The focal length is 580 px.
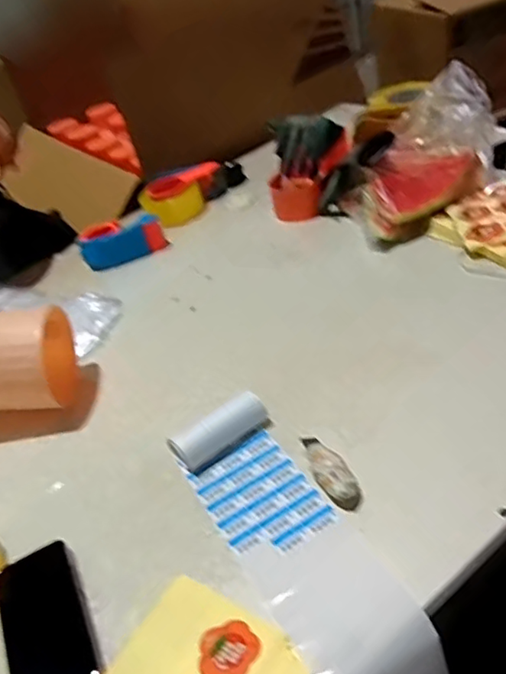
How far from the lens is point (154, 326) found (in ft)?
3.00

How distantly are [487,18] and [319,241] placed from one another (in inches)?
53.86

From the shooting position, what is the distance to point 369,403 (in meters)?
0.68

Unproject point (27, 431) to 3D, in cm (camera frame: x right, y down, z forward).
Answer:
(-30.2, 12.7, 77.9)

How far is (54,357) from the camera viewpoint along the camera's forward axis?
0.80m

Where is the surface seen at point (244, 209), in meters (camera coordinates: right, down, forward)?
(-0.015, -0.244, 1.150)

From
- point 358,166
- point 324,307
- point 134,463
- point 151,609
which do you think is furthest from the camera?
point 358,166

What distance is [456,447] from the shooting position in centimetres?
61.1

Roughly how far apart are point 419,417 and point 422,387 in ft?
0.15

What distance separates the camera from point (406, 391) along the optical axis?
682 mm

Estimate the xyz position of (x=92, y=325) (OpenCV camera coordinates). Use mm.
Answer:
(-250, -17, 917)

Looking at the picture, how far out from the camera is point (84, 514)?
64.2cm

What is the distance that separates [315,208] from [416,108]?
0.24 meters

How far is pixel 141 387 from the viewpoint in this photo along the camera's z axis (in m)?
0.81

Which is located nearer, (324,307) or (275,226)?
(324,307)

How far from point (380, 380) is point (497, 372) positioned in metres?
0.13

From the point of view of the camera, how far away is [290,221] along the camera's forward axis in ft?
3.55

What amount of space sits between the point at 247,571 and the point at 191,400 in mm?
273

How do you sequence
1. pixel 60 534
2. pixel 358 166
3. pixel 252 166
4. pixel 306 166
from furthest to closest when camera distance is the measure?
pixel 252 166 → pixel 306 166 → pixel 358 166 → pixel 60 534

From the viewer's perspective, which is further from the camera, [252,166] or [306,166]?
[252,166]

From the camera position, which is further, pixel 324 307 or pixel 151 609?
pixel 324 307

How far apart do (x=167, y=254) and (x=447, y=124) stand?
523 millimetres

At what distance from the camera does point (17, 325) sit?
0.73 meters
